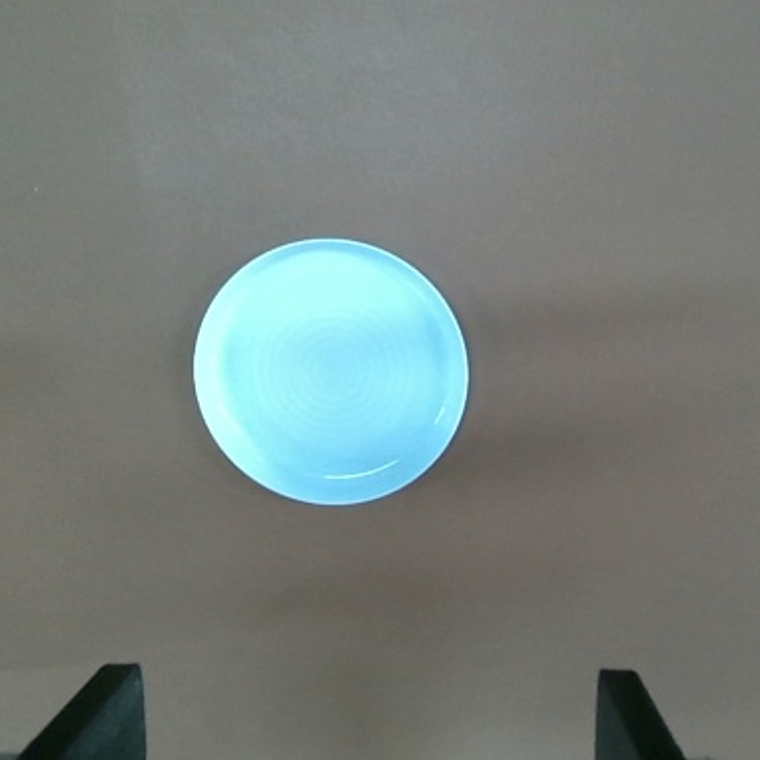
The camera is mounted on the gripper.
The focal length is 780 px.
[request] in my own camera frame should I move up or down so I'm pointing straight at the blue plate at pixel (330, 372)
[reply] up
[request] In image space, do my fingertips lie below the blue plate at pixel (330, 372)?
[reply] yes
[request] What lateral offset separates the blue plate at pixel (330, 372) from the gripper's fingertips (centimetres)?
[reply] left 5.5 cm
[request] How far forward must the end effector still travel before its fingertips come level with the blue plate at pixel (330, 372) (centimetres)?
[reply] 37.8 cm
